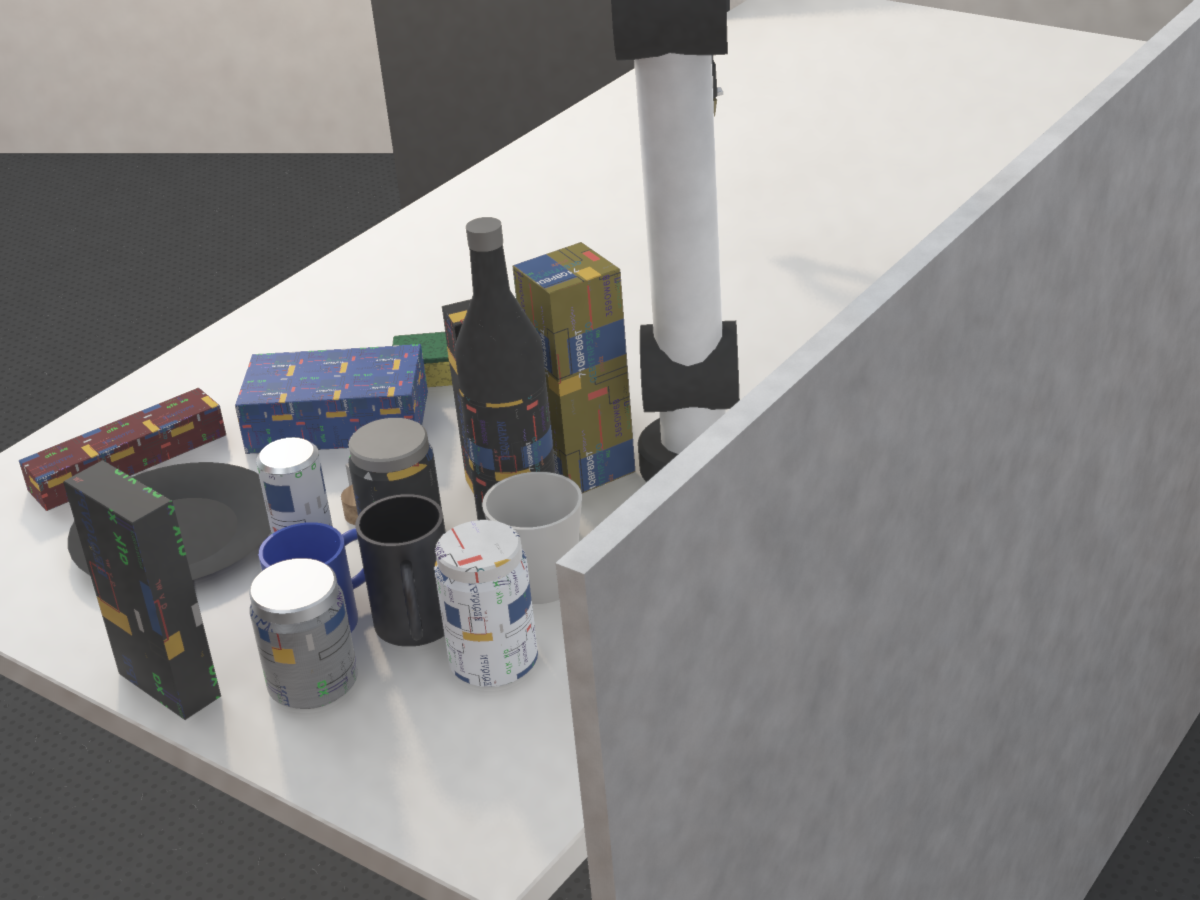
distance from camera to the point at x=297, y=694? [centimeters] A rough figure will do. Don't use digits.
One hundred forty-three centimetres
i need the depth for the point at x=402, y=346
[centimeters] A rough figure will do. Don't use digits.
One hundred eighty-one centimetres
distance camera the cup at x=537, y=509
[centimeters] A rough figure will do. Don't use digits.
One hundred fifty-six centimetres
For this image, determine the depth of the jar at x=486, y=603. [centimeters] A rough figure will do. Don't use digits.
One hundred forty centimetres
Estimate how far the box at x=582, y=360 lies from the bottle at x=500, y=372 in the physical scene. [centimeters] A rough figure will do. Don't use digits.
Eleven centimetres
